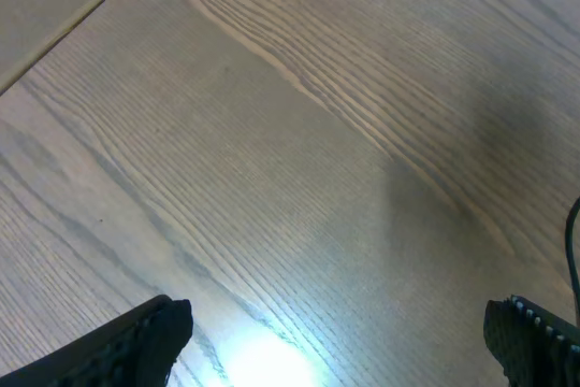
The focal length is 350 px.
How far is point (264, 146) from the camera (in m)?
0.343
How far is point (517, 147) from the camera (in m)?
0.326
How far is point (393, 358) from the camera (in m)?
0.293
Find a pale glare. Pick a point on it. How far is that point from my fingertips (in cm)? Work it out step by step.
Where the fingertips would meet: at (336, 317), depth ≈ 9.5 cm
Pale glare: at (269, 363), depth ≈ 29.9 cm
Forward = object depth − fingertip depth = 29.9 − 9.5 = 20.4 cm
Right of the fingertips ≈ -6.0 cm
Down from the fingertips ≈ 11.3 cm
Distance = √(forward² + right² + down²) = √(20.4² + (-6.0)² + 11.3²) = 24.1 cm
